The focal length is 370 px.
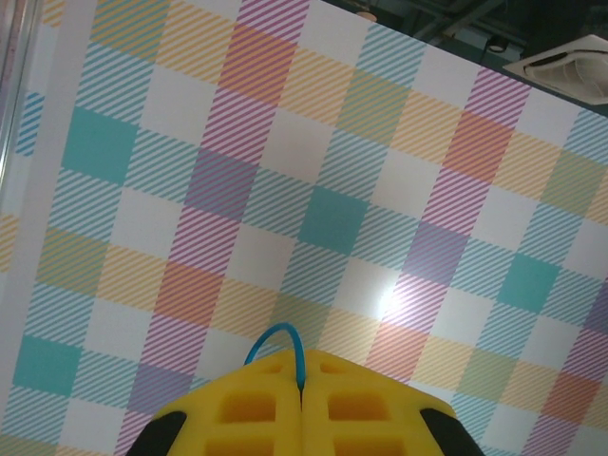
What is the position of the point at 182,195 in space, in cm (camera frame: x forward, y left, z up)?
(54.0, 16.8, 4.9)

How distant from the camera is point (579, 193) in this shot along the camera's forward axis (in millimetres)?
594

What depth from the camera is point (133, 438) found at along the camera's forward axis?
606 mm

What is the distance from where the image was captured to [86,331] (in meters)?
0.566

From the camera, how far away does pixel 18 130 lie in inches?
19.79

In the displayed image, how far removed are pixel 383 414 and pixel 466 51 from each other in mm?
3853

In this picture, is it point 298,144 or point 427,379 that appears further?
point 427,379

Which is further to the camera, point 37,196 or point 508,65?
point 508,65

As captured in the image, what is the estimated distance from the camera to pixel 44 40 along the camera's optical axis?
48.5 centimetres

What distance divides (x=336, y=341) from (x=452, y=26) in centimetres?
344.1

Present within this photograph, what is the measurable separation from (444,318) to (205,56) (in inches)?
21.39

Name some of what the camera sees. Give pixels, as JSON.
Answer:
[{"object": "blue cable", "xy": [275, 328]}]

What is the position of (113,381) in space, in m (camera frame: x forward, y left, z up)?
(0.585, 0.293, -0.241)

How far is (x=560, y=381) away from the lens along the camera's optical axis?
66.0 cm

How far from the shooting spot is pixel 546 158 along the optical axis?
1.895 ft

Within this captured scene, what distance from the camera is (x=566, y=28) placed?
2.705 meters

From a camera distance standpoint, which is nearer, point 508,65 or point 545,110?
point 545,110

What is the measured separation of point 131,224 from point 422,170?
439mm
